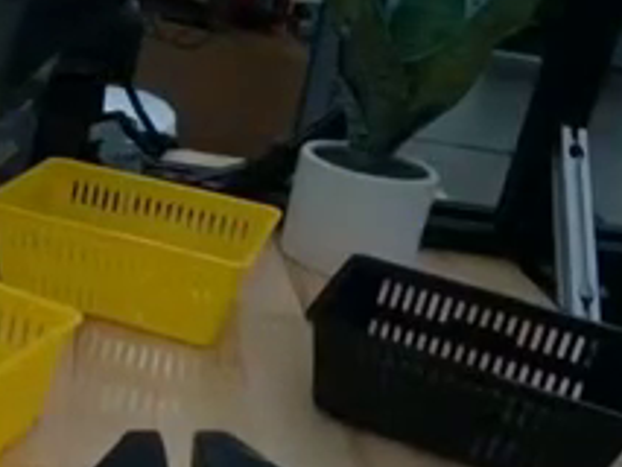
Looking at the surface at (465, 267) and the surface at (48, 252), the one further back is the surface at (465, 267).
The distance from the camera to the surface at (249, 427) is 0.457 m.
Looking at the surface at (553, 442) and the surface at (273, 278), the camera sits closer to the surface at (553, 442).
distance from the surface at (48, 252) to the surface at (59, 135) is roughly 0.189 m
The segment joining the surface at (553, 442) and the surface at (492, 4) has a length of 0.272 m.
